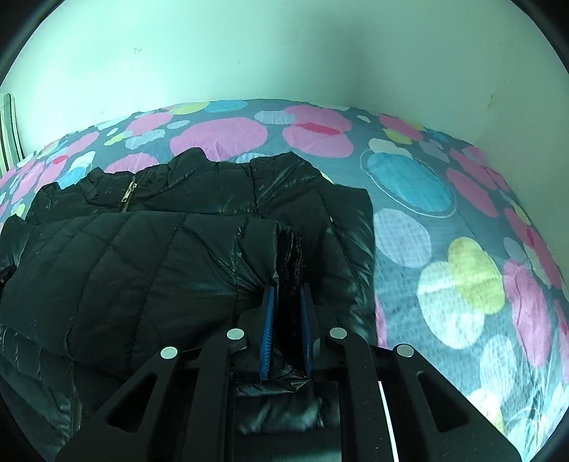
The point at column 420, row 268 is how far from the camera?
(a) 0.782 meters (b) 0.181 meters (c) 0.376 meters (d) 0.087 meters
b
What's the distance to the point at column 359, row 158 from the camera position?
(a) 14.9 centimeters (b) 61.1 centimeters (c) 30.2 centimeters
c
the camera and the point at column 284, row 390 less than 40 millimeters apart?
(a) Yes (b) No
b
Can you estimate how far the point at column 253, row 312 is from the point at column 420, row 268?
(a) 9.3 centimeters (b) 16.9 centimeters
b
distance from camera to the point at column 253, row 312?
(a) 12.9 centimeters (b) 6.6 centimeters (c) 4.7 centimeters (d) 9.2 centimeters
d
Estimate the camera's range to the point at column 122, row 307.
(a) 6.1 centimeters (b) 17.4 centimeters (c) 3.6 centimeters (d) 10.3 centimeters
d
